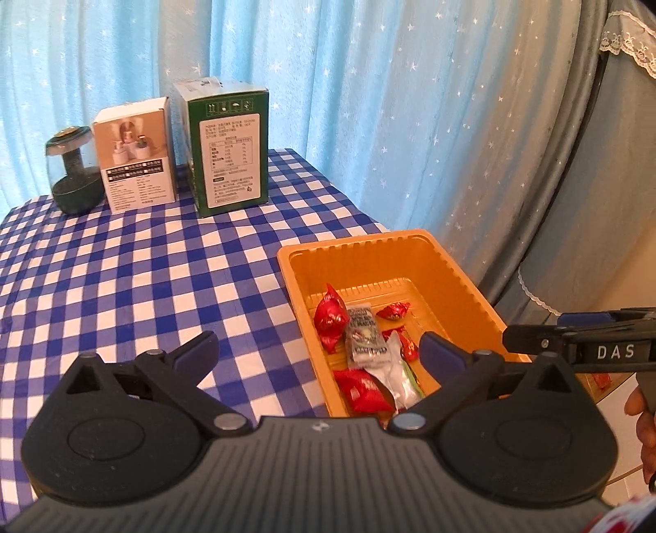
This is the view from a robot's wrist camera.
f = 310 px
Q: Find which of the spot at pixel (492,335) and the spot at pixel (513,458) lies farther from the camera.
A: the spot at pixel (492,335)
Q: Find which of the spot at pixel (327,317) and the spot at pixel (234,172) lies farther from the camera.
A: the spot at pixel (234,172)
Q: Find which of the spot at pixel (422,153) and the spot at pixel (439,206) lies farther from the camera.
A: the spot at pixel (439,206)
Q: How far is the spot at pixel (461,62) from where the picture was taken? In centimeters, please.
A: 67.9 cm
Q: Estimate the distance that separates the spot at pixel (422,153) and the spot at pixel (461,62). In centimeters, please.
A: 31.5 cm
